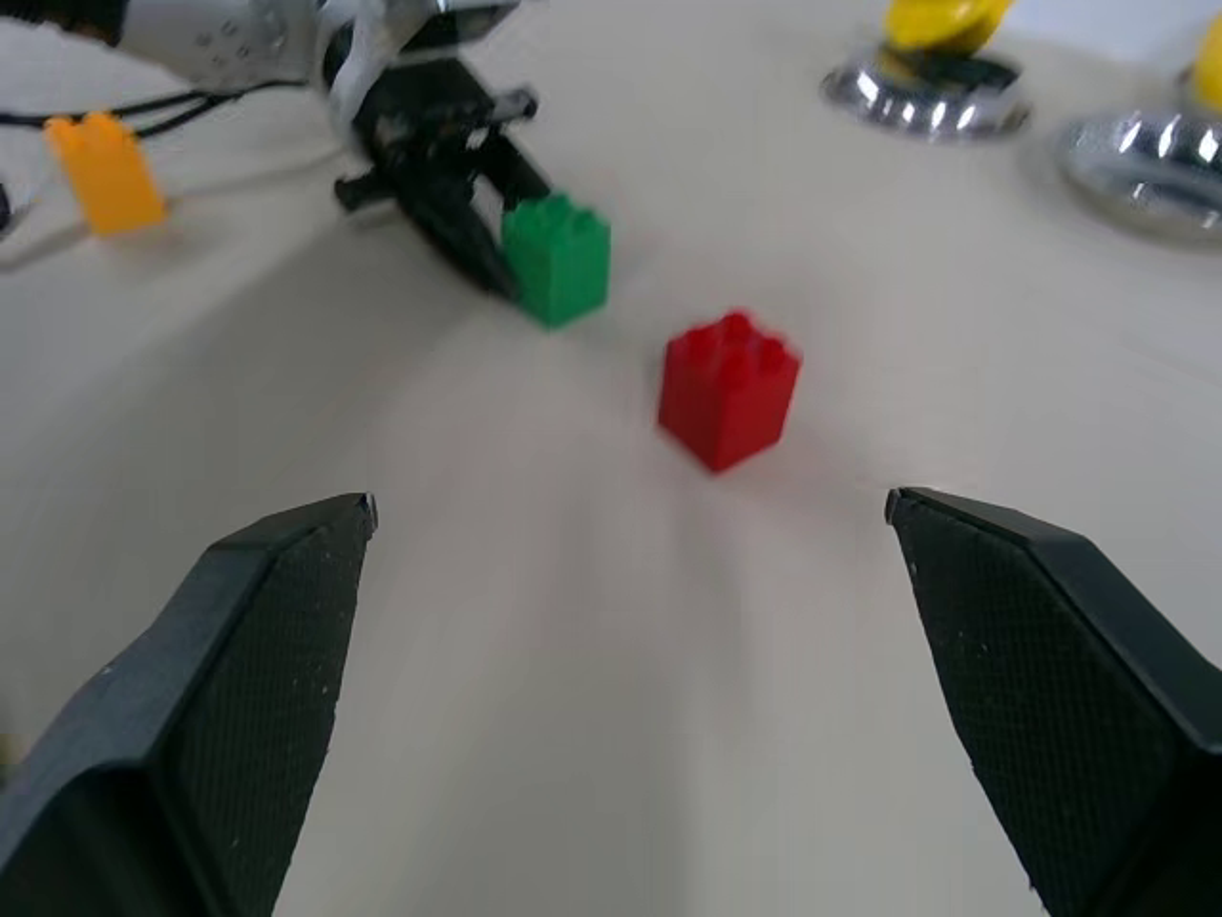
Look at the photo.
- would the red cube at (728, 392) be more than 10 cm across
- Nope.
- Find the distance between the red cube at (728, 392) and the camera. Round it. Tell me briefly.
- About 23 cm from the camera.
